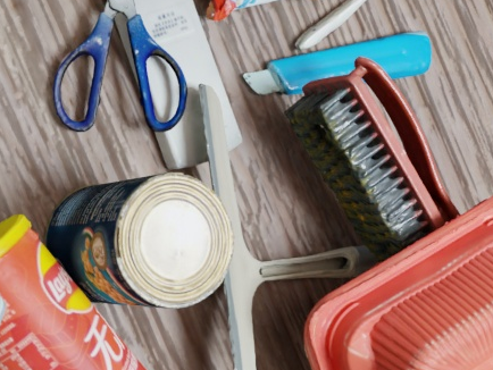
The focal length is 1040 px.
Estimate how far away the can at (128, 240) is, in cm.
61.6
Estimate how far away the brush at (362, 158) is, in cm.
69.8
